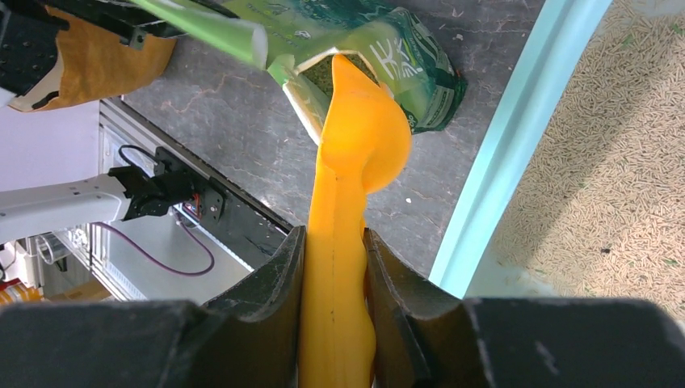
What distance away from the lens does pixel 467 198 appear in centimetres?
32.7

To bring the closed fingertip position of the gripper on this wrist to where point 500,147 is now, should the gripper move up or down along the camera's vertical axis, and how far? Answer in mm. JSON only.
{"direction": "up", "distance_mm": 56}

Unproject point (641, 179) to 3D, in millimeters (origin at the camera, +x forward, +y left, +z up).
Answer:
(321, -280, 15)

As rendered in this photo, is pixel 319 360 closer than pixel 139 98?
Yes

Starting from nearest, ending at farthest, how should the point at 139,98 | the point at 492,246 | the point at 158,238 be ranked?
the point at 492,246, the point at 139,98, the point at 158,238

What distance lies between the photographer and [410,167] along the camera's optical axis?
0.45m

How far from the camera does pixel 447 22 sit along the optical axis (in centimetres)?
38.3

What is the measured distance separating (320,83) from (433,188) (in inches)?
10.30

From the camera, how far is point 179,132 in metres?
0.67

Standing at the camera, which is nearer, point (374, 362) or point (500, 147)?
point (374, 362)

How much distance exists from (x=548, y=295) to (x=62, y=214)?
639 mm

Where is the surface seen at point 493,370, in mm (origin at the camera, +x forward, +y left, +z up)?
(32, -14, -16)

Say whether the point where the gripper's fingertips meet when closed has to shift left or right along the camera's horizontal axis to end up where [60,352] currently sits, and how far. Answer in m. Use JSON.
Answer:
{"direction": "left", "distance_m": 0.023}

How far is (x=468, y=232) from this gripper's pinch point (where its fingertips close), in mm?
192

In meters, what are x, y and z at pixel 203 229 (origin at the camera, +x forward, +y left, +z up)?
(0.709, 0.280, -0.072)

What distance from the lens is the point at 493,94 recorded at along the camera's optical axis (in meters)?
0.38

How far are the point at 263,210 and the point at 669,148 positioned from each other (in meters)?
0.53

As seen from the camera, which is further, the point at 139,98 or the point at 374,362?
the point at 139,98

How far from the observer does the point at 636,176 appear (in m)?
0.32

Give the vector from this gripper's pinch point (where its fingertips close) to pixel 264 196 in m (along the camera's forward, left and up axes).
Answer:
(0.450, 0.130, 0.016)

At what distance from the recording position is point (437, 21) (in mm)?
388

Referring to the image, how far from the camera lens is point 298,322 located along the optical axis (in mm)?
99

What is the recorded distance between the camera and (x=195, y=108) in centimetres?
62.7

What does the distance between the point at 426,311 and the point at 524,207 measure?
0.38 meters

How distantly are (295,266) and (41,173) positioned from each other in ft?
3.02

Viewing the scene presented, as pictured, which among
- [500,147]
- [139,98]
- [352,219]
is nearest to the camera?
[352,219]

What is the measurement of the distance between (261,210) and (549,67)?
494mm
